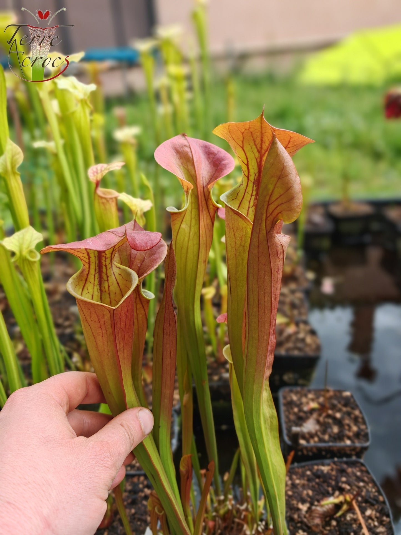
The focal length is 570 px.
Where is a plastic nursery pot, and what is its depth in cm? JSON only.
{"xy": [333, 422], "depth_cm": 70.6}
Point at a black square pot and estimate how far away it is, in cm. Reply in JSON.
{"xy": [319, 447], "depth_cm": 66.5}
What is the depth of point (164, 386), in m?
0.487
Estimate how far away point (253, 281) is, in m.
0.446
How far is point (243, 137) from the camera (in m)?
0.440
